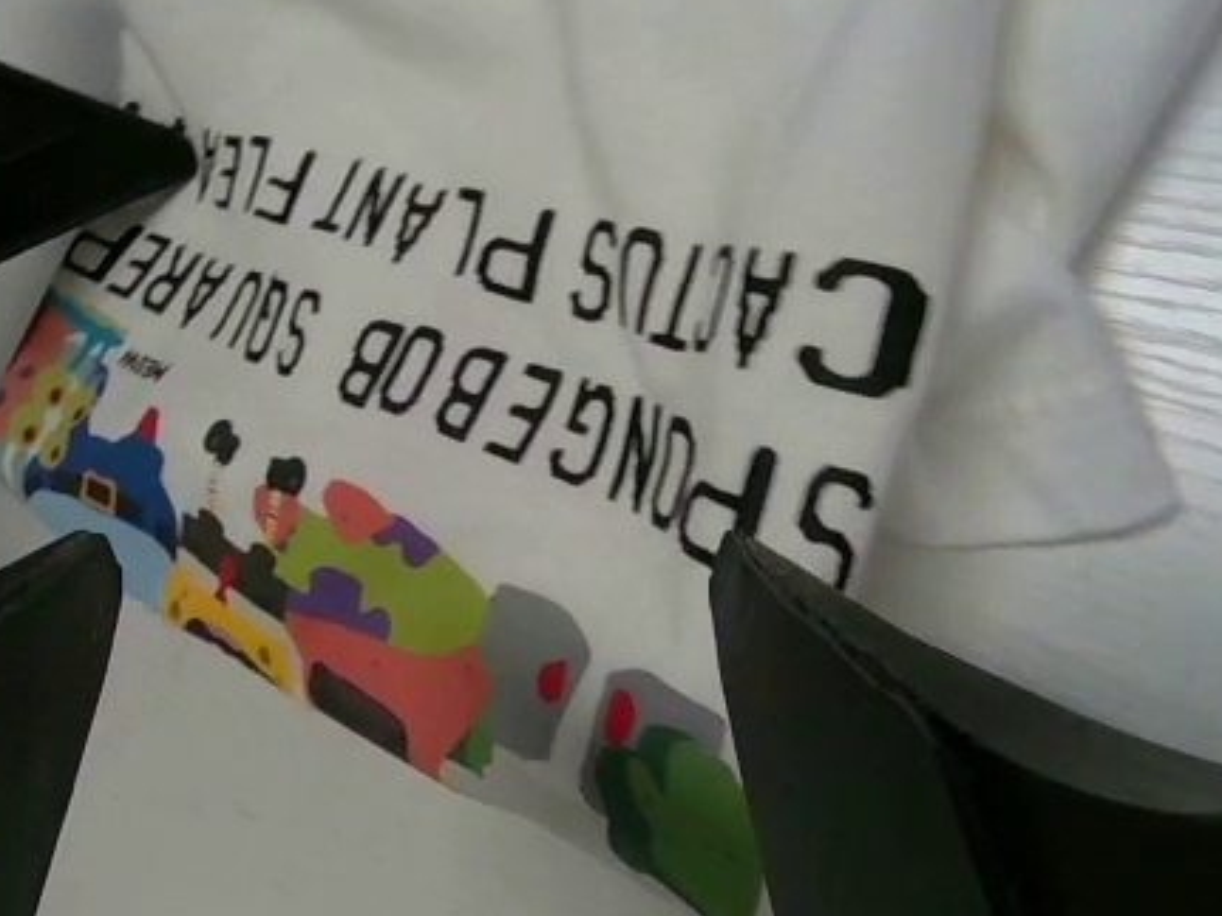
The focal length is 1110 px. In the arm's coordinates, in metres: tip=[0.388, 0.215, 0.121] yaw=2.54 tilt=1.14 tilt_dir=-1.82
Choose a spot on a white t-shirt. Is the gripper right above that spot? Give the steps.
White t-shirt: at (582, 77)
Spot straight below the gripper: (650, 567)
Gap right in the picture ≈ -0.016 m
Gap up in the picture ≈ 0.101 m
Picture right, in the arm's axes = (cos(yaw), sin(yaw)) = (cos(2.54), sin(2.54)) = (-0.824, 0.566)
Picture up, in the arm's axes = (-sin(yaw), cos(yaw)) = (-0.566, -0.824)
Move = gap right × picture right + gap up × picture up = -0.016 × (-0.824, 0.566) + 0.101 × (-0.566, -0.824) = (-0.044, -0.092) m
Goal = tip + move = (0.388, 0.215) + (-0.044, -0.092) = (0.344, 0.123) m
Length of the move = √((-0.044)² + (-0.092)²) = 0.102 m
Lined up (within 0.02 m)? 0.102 ≥ 0.02, so no
